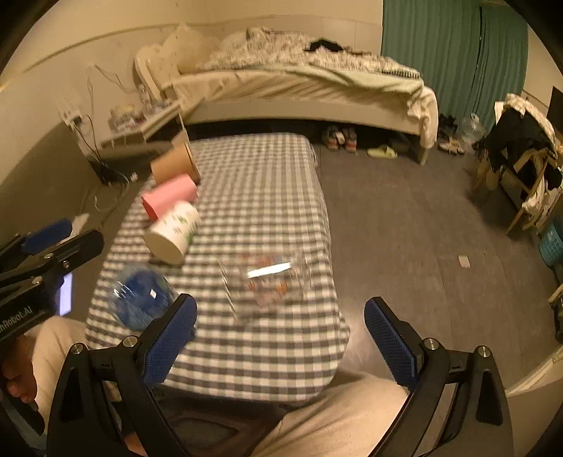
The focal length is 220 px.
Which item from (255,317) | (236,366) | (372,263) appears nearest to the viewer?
(236,366)

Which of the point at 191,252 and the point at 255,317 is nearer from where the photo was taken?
the point at 255,317

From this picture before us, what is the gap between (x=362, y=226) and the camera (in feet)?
3.303

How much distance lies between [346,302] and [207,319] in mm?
643

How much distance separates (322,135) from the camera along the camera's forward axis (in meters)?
1.518

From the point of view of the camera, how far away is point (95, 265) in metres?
0.531

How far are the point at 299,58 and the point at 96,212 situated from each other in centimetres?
145.4

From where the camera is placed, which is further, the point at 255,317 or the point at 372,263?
the point at 372,263

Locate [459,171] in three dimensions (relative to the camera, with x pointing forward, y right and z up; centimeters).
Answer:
(134.8, 153.8, 55.6)

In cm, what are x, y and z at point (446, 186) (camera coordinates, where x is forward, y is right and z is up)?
(121.0, 119.2, 35.6)

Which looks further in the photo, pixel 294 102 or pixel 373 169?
pixel 373 169

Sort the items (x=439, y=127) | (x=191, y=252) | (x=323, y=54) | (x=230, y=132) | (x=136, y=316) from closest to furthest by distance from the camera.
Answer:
(x=136, y=316)
(x=191, y=252)
(x=323, y=54)
(x=230, y=132)
(x=439, y=127)

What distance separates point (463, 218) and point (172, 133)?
200.3 cm

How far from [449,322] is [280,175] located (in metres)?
0.891

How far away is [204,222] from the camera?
14.02 inches

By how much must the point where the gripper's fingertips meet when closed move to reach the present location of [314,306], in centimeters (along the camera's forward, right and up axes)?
(13.1, 4.0, -5.1)

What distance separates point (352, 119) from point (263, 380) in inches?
56.99

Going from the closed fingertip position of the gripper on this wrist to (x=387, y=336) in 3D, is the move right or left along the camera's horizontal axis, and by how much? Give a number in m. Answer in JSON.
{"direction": "right", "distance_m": 0.046}

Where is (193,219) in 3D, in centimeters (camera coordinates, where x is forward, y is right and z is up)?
(31.4, -13.4, 2.5)

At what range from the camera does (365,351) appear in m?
0.649

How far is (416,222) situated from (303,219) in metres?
0.953

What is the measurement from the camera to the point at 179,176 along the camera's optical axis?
36.6 cm

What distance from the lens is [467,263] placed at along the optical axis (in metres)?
0.821

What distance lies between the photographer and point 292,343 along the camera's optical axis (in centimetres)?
23.2

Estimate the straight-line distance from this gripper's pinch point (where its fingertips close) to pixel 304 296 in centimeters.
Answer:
15.0

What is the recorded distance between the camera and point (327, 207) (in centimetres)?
109.2

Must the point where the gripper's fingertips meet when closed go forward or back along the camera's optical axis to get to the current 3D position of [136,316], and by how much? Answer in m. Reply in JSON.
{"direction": "forward", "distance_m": 0.025}
